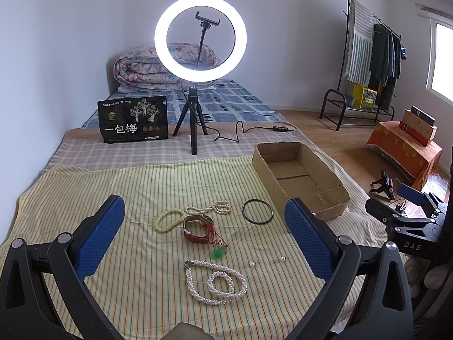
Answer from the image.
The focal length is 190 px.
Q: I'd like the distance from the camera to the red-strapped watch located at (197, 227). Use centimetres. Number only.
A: 35.1
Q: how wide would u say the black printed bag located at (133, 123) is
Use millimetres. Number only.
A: 144
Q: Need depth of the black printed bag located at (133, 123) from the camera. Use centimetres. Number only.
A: 60.4
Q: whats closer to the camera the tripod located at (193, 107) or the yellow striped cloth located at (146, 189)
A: yellow striped cloth
